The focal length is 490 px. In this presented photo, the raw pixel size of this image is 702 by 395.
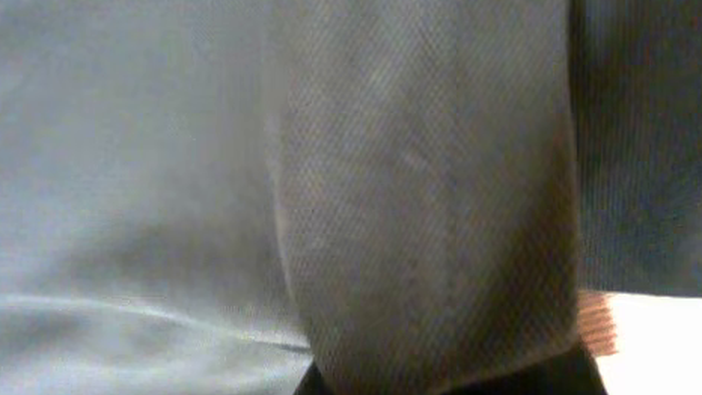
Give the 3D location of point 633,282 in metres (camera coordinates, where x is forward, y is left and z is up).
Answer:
(0.119, -0.070, -0.021)

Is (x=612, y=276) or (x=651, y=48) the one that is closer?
(x=651, y=48)

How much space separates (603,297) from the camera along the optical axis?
0.128 m

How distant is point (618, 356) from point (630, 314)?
1.5cm

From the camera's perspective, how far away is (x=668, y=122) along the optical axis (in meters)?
0.103

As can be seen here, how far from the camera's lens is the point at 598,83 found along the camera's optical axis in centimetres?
10.4

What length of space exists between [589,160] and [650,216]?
2.0 cm

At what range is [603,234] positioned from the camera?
0.382 ft

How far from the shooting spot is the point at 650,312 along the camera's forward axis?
4.97 inches

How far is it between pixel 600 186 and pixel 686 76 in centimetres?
2.8

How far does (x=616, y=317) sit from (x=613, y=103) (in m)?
0.060

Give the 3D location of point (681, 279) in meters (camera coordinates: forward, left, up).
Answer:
(0.115, -0.079, -0.020)

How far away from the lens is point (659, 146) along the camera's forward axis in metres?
0.106

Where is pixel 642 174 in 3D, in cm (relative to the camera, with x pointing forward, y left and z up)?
(10.9, -6.6, 0.5)

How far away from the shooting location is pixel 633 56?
3.94 inches

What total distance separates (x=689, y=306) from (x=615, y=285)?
20 millimetres

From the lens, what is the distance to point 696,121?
3.99 inches

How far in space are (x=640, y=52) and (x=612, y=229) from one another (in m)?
0.041

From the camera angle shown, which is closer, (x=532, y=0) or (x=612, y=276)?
(x=532, y=0)

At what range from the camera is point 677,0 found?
0.307 feet
